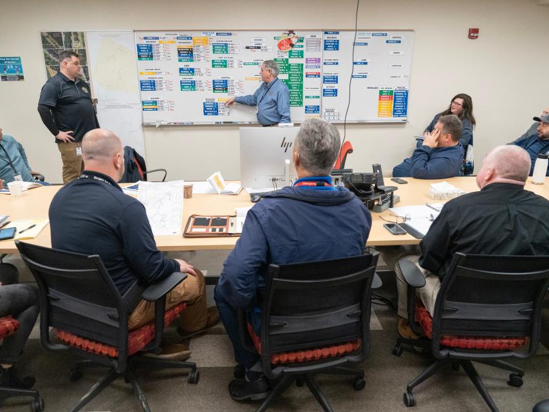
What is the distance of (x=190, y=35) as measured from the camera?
4491 millimetres

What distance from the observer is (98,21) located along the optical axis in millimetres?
4385

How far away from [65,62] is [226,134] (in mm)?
1843

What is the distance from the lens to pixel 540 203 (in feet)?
5.56

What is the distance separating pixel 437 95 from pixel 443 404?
394 centimetres

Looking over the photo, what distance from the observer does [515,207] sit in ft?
5.45

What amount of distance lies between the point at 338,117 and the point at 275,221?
146 inches

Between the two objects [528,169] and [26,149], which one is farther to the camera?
[26,149]

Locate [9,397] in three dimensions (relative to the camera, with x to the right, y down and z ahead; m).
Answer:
(-1.24, 0.90, 1.86)

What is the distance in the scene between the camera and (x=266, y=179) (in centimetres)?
263

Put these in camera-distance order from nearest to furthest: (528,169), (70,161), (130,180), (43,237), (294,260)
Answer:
(294,260)
(528,169)
(43,237)
(130,180)
(70,161)

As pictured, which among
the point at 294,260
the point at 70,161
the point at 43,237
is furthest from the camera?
the point at 70,161

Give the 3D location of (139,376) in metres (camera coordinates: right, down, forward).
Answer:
(-0.70, 0.88, 2.04)

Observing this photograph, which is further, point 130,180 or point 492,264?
point 130,180

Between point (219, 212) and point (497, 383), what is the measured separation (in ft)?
5.69

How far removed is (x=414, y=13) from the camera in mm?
4556

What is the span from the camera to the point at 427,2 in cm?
452

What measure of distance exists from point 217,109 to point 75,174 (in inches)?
70.2

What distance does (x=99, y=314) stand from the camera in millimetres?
1582

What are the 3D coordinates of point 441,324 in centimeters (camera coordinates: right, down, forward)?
(70, 50, 167)

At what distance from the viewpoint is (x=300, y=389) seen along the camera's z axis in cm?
197

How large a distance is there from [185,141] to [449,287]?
154 inches

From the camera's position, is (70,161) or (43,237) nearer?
(43,237)
